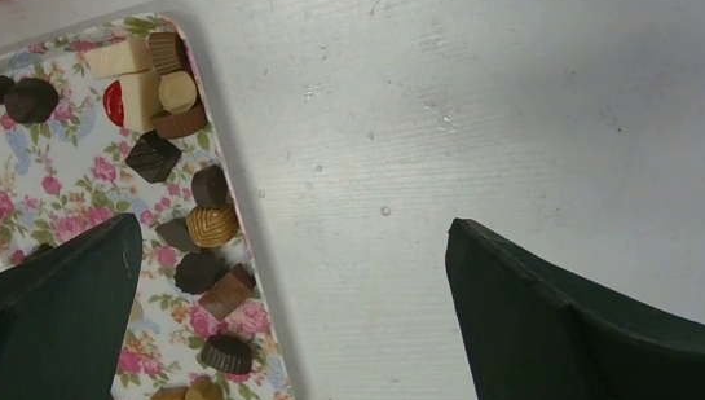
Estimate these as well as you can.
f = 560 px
distance from the tray @ (49,197) to the surface at (296,222)? -> approximately 7.3 in
Which of these is closer to the viewer: the surface at (326,374) or the surface at (507,128)? -> the surface at (507,128)
Which would the camera see as farther away: the surface at (236,387) or the surface at (318,189)? -> the surface at (236,387)
Looking at this photo, what's the depth of the tray @ (49,197)? -> approximately 15.2 in
Estimate depth: the surface at (122,205). -> approximately 14.7 in
